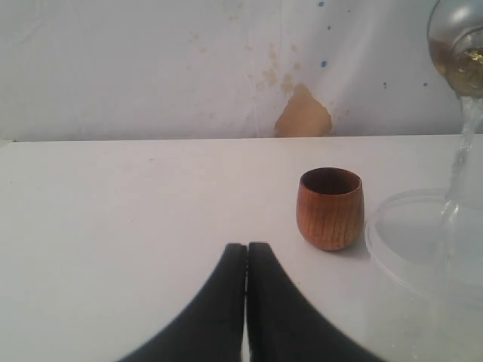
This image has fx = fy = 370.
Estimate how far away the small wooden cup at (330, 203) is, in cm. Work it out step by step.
True size ≈ 9.1 cm
Edges: (330, 167), (330, 250)
Apparent size = 250 - 167 = 83 px
Depth = focal length × true size / apparent size = 370 × 9.1 / 83 = 40.6 cm
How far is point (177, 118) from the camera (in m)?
0.723
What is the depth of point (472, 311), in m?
0.343
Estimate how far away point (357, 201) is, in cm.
38.2
